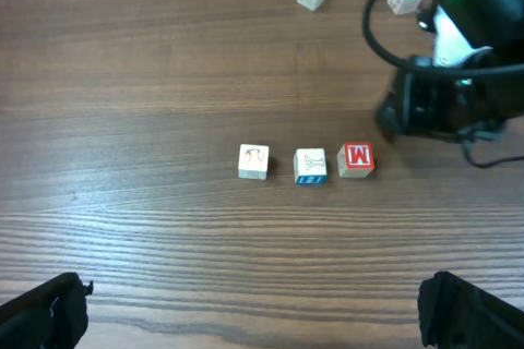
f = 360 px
The estimated width of the red-faced cube at column 356, row 155 is 0.038 m.
The camera depth at the red-faced cube at column 356, row 155 is 0.377 m.
